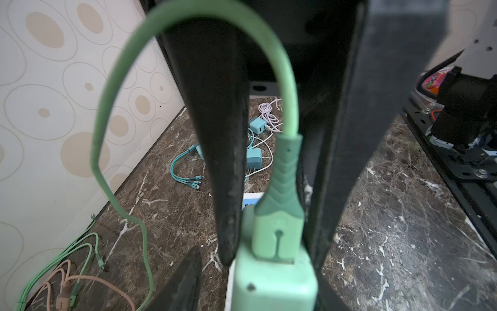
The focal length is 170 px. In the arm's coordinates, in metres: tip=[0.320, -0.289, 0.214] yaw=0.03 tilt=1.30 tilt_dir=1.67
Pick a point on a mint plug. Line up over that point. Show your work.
Mint plug: at (275, 285)
Going straight down, the gripper lands at: (246, 253)
Gap right in the image ≈ 0.016 m
Gap up in the image ≈ -0.022 m
Image right, in the arm's axes = (cos(yaw), sin(yaw)) = (cos(0.03), sin(0.03)) = (1.000, 0.030)
Image up, in the arm's axes = (-sin(yaw), cos(yaw)) = (-0.030, 1.000)
Move = gap right · image right + gap up · image up = 0.016 · (1.000, 0.030) + (-0.022) · (-0.030, 1.000) = (0.017, -0.022) m
New position = tip + move = (0.320, -0.289) + (0.017, -0.022) = (0.337, -0.311) m
Length of the move = √(0.017² + (-0.022)²) = 0.028 m
Lined up before the move (within 0.02 m)? 0.028 ≥ 0.02, so no
